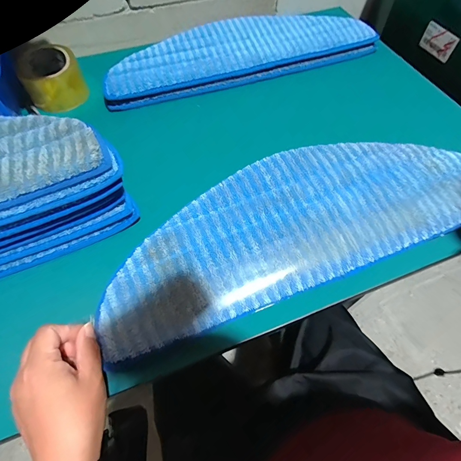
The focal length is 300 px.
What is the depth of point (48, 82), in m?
0.47
